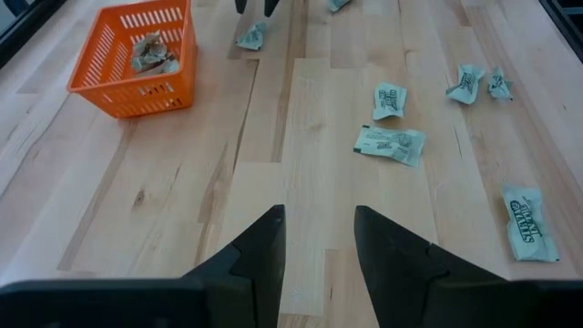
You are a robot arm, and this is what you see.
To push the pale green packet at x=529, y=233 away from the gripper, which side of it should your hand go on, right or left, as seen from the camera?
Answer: Left.
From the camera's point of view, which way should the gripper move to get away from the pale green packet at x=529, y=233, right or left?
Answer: Left.
